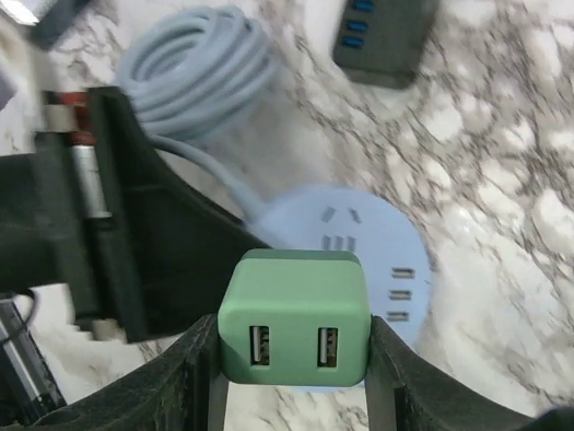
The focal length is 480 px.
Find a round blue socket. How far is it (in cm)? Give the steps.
Pixel: (318, 218)
Edges: (285, 193), (429, 296)
Size in the image = √((429 - 285)² + (296 - 193)²) = 177 px
True size ≈ 9.3 cm
Depth = focal length · true size / size in the image = 480 · 9.3 / 177 = 25.2 cm
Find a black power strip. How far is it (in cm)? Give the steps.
Pixel: (383, 32)
Edges: (339, 26), (423, 47)
Size in the image = √((423 - 339)² + (47 - 26)²) = 87 px
True size ≈ 5.2 cm
Depth = focal length · true size / size in the image = 480 · 5.2 / 87 = 28.7 cm
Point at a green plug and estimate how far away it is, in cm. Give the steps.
Pixel: (295, 312)
Edges: (218, 315), (370, 320)
Size in the image = √((370 - 218)² + (320 - 315)²) = 152 px
True size ≈ 3.9 cm
Depth = focal length · true size / size in the image = 480 · 3.9 / 152 = 12.3 cm
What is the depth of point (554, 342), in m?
0.266
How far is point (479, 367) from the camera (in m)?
0.279
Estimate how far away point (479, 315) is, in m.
0.281
